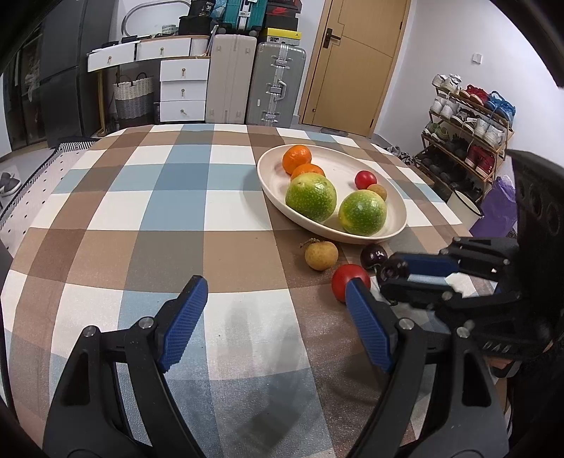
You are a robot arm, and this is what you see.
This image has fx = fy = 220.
Which of these is closer to the viewer: the spot at <213, 44> or the spot at <382, 138>? The spot at <213, 44>.
Measure the spot at <382, 138> to the spot at <282, 253>, straight line. I need it in centimeters. 249.6cm.
distance camera the spot at <315, 115>
I need it in centimeters. 199.6cm.
How far apart, point to point, are the spot at <315, 115> and the spot at <197, 138>? I need it in centimeters. 198.1cm.
How far from the camera would you say the spot at <135, 292> is? I need it in centimeters. 13.1cm.
I'd like to know the distance between the spot at <213, 44> and the spot at <135, 292>. I need it in centimeters. 151.7cm.
The spot at <197, 138> — depth? I need it in centimeters. 33.6cm.
